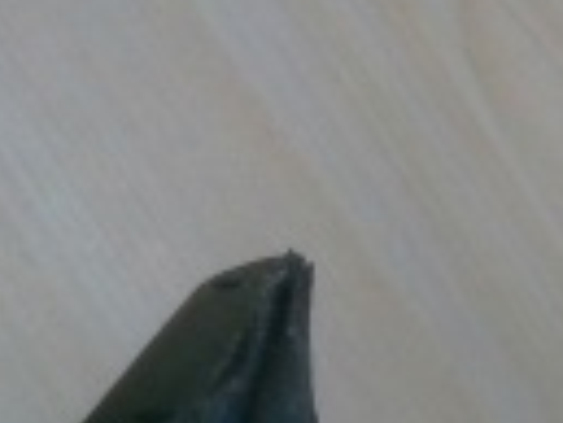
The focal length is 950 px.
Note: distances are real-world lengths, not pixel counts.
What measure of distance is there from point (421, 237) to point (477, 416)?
0.040 metres

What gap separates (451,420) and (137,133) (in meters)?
0.085

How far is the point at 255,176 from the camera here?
0.201 m

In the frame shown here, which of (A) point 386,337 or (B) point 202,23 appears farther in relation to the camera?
(B) point 202,23

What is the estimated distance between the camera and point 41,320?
0.177 metres

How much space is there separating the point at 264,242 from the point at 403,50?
0.063 meters

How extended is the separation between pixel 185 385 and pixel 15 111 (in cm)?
13.0

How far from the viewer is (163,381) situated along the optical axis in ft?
0.254

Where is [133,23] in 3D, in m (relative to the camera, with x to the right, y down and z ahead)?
(-0.029, -0.039, 0.211)

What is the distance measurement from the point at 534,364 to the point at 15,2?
0.421ft

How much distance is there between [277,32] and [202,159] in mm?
38

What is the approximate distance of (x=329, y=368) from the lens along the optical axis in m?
0.185

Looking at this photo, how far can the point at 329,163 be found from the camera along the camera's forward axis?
0.206 m

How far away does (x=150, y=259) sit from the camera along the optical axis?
0.187 metres

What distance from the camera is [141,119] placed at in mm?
201

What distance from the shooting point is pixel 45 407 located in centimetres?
17.0

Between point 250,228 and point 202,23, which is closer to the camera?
point 250,228

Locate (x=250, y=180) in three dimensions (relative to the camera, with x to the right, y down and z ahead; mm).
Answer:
(-5, -6, 200)

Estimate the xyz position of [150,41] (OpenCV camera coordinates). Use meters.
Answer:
(-0.026, -0.035, 0.210)

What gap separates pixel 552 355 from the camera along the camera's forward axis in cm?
19.8
